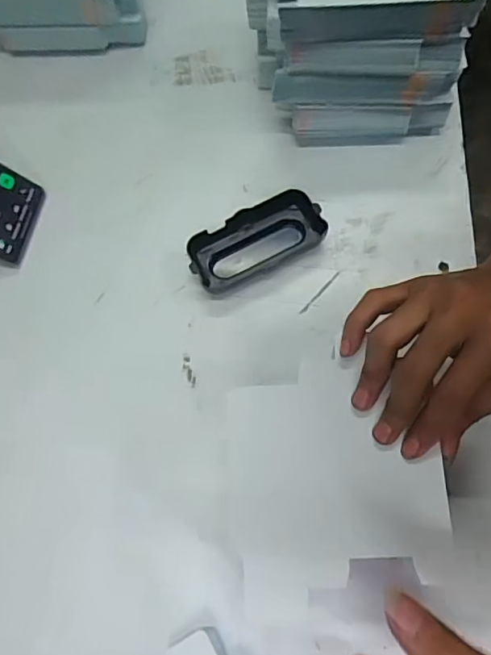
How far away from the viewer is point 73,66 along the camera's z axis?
51.9 centimetres

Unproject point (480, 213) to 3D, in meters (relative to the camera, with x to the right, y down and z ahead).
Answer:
(0.556, -0.265, 1.183)

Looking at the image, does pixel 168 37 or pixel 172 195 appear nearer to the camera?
pixel 172 195

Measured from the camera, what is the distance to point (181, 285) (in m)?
0.431

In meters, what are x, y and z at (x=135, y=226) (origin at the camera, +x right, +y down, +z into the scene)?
(-0.095, -0.087, 0.457)

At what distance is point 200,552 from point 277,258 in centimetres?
23.5

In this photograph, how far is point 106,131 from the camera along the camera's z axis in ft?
1.607

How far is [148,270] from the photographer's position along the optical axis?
17.44 inches

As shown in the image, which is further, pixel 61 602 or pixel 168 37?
pixel 168 37

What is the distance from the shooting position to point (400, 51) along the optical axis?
0.376 m

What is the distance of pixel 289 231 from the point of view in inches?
16.63

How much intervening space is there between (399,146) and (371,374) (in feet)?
0.855

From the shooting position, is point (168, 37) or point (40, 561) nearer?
point (40, 561)

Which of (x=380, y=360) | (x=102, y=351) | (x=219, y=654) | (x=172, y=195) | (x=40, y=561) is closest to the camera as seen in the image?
(x=380, y=360)

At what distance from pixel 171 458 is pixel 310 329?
14.8 cm

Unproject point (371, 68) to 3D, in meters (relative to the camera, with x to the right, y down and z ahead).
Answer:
(0.096, -0.193, 0.389)

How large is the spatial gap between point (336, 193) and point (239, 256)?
4.08 inches

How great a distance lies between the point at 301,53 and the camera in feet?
1.251

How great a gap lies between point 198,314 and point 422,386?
20.4 centimetres

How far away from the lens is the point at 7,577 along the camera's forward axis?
14.26 inches

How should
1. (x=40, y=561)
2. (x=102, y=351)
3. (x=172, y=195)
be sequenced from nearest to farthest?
(x=40, y=561), (x=102, y=351), (x=172, y=195)

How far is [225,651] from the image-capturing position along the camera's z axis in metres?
0.327

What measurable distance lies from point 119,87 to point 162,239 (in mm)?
169
